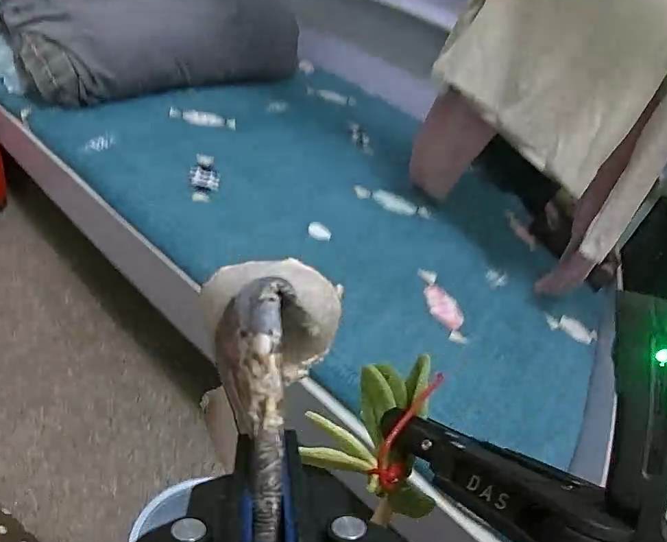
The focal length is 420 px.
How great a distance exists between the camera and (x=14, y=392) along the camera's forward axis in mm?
714

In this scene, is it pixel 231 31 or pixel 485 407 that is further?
pixel 231 31

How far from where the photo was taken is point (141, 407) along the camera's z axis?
822mm

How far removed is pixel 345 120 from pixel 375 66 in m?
0.461

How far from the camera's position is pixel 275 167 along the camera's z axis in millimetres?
891

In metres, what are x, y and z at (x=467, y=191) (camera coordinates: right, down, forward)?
(0.382, -0.231, 1.144)

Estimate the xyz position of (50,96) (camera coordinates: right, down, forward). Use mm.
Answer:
(-645, -457, 785)

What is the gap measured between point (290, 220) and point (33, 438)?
0.705 m

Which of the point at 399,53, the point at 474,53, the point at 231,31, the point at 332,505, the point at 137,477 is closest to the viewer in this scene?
the point at 332,505

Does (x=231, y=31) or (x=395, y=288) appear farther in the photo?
(x=231, y=31)

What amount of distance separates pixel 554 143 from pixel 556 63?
14.4 centimetres

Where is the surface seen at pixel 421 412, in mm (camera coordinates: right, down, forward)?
(49, 74, 213)

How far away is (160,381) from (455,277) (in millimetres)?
684

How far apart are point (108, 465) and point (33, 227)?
815mm

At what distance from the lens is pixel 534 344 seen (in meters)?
0.744

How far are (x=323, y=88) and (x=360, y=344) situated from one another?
1133mm

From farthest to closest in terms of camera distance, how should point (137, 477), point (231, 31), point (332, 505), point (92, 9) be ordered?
1. point (231, 31)
2. point (92, 9)
3. point (137, 477)
4. point (332, 505)

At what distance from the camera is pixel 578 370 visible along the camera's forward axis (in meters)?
0.745

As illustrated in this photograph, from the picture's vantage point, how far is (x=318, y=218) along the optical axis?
0.788 meters

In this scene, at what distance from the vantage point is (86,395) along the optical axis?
0.787 metres

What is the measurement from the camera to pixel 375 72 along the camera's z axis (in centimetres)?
153.4

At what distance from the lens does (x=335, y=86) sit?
1.496 metres

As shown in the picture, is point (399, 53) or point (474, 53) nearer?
point (474, 53)
